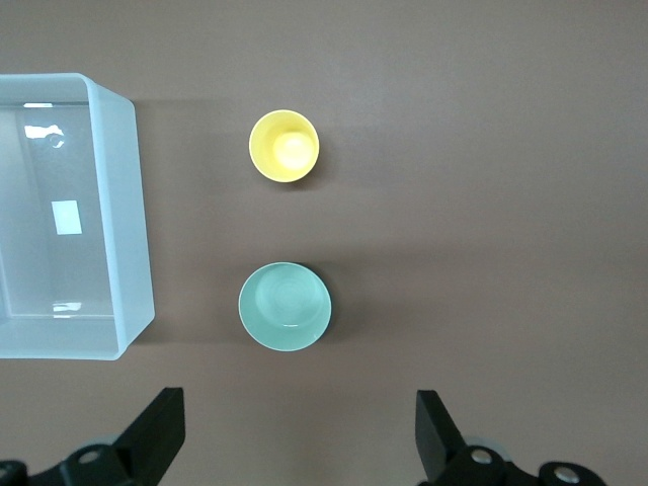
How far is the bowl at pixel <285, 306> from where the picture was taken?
55.1 cm
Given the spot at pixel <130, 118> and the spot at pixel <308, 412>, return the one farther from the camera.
the spot at pixel <308, 412>
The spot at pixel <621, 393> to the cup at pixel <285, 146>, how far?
58.8 cm
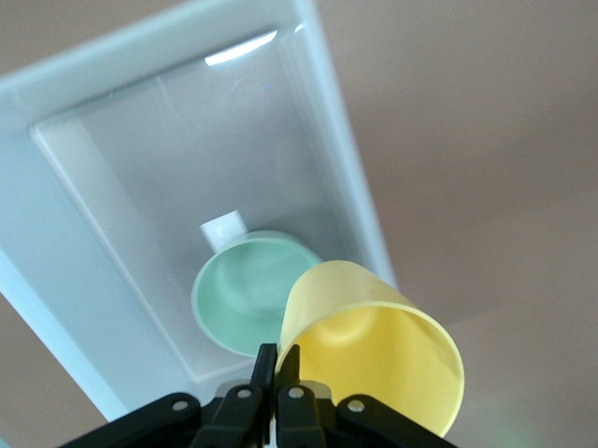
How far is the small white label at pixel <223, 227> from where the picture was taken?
33.5 cm
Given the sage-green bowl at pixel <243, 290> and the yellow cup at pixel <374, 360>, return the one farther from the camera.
the sage-green bowl
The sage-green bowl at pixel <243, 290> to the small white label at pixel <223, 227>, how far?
6.8 cm
